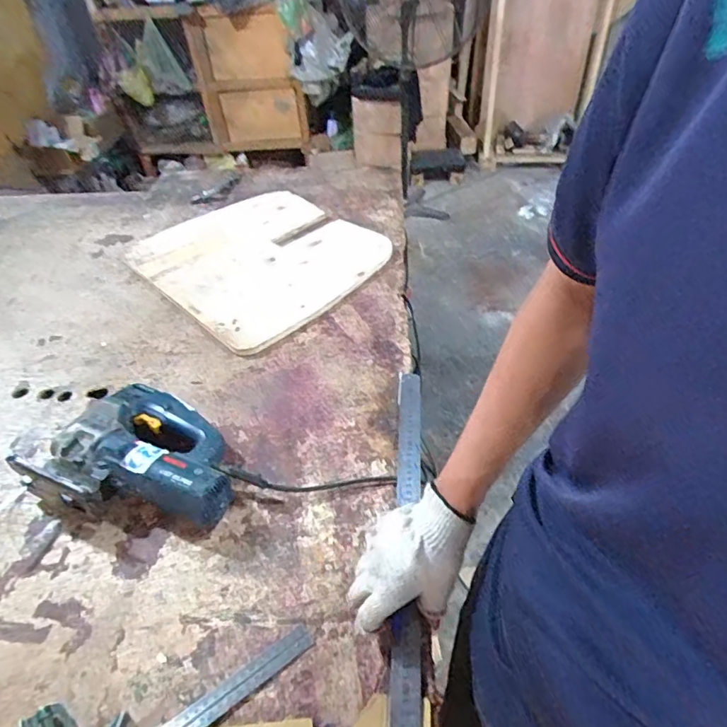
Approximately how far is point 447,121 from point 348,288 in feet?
6.504

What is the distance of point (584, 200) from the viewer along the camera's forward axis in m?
0.336

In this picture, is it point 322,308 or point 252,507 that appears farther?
point 322,308

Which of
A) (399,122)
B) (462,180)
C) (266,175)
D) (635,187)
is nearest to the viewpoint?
(635,187)

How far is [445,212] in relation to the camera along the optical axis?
7.904ft

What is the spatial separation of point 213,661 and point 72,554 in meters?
0.225

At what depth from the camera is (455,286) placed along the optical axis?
205.2 cm

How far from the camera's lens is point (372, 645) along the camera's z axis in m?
0.522

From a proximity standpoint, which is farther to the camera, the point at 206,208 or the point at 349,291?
the point at 206,208

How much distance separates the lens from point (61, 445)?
0.631 meters

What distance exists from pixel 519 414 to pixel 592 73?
241.9 cm

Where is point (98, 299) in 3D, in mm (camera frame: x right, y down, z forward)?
(-500, -121, 972)

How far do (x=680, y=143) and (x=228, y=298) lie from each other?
0.793 m

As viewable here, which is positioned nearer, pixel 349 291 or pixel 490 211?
pixel 349 291

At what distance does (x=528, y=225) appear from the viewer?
2.237 metres

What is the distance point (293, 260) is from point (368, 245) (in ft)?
0.494

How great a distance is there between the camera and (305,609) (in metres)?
0.549

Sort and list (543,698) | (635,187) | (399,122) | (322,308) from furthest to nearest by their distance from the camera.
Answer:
(399,122) → (322,308) → (543,698) → (635,187)

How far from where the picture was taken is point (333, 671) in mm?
507

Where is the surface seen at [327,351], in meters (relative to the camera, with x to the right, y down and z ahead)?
(-0.059, -0.020, 0.837)

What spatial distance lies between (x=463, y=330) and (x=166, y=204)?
3.574 ft

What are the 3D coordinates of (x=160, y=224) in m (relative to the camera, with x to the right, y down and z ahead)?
(-0.463, -0.318, 1.178)

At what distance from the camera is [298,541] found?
1.986 feet
